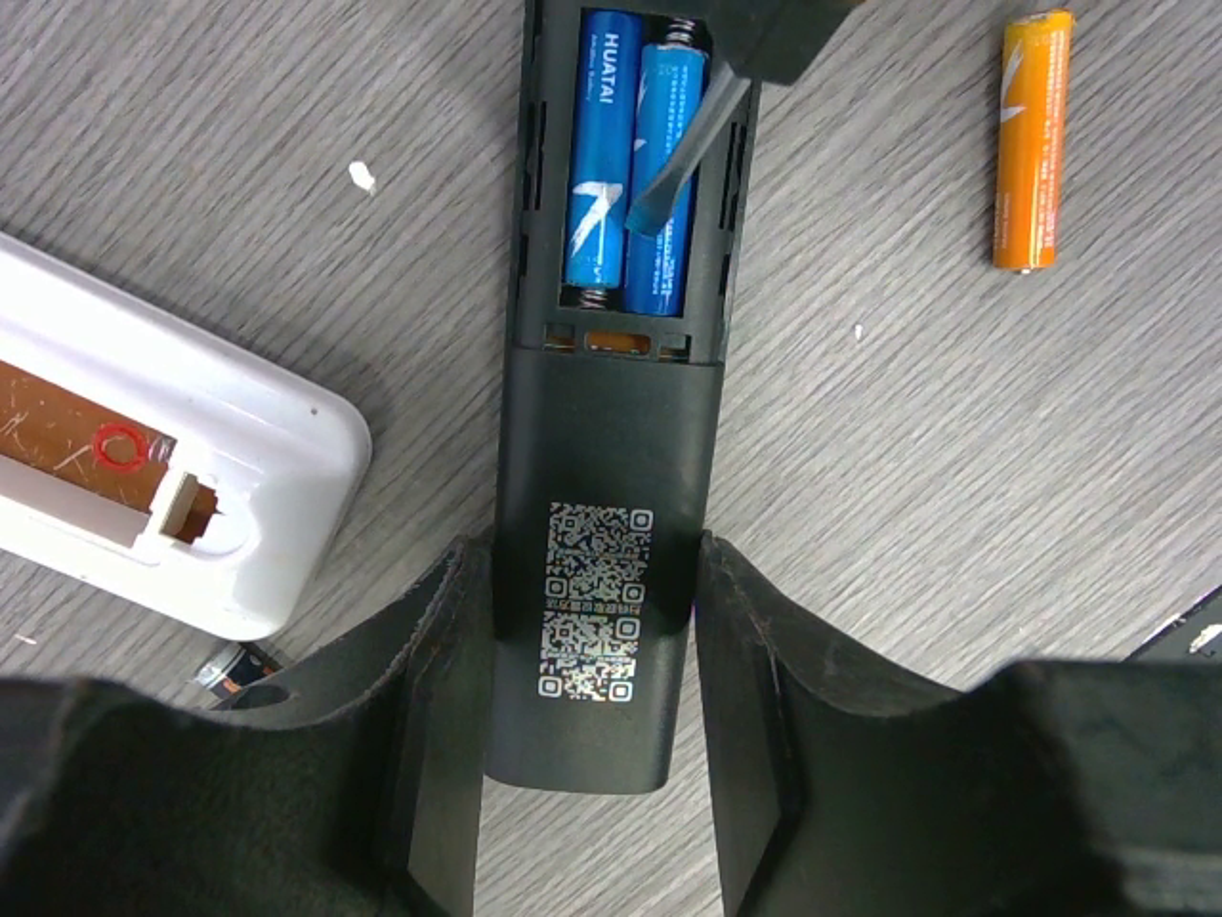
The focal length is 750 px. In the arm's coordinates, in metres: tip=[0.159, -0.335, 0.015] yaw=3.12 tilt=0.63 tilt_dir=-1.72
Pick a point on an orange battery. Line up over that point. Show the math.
Orange battery: pixel (1037, 39)
Going straight down, the gripper lands at: (596, 554)
Offset right in the picture ~ 0.076 m
Offset up in the picture ~ 0.094 m
Picture right, in the arm's axes = (cos(yaw), sin(yaw)) = (cos(3.12), sin(3.12)) = (-1.000, 0.022)
Picture up, in the arm's axes = (-sin(yaw), cos(yaw)) = (-0.022, -1.000)
Move = offset right * picture right + offset up * picture up = 0.076 * (-1.000, 0.022) + 0.094 * (-0.022, -1.000) = (-0.078, -0.092) m
Goal = tip + move = (0.159, -0.335) + (-0.078, -0.092) = (0.081, -0.427) m
Distance to move = sqrt((-0.078)**2 + (-0.092)**2) = 0.121 m
Already lined up (within 0.02 m)? 0.121 >= 0.02, so no
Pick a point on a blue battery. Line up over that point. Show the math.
Blue battery: pixel (608, 75)
Going straight down, the gripper lands at: (596, 554)
Offset right in the picture ~ 0.001 m
Offset up in the picture ~ 0.084 m
Picture right, in the arm's axes = (cos(yaw), sin(yaw)) = (cos(3.12), sin(3.12)) = (-1.000, 0.022)
Picture up, in the arm's axes = (-sin(yaw), cos(yaw)) = (-0.022, -1.000)
Move = offset right * picture right + offset up * picture up = 0.001 * (-1.000, 0.022) + 0.084 * (-0.022, -1.000) = (-0.003, -0.084) m
Goal = tip + move = (0.159, -0.335) + (-0.003, -0.084) = (0.156, -0.419) m
Distance to move = sqrt((-0.003)**2 + (-0.084)**2) = 0.084 m
Already lined up (within 0.02 m)? 0.084 >= 0.02, so no
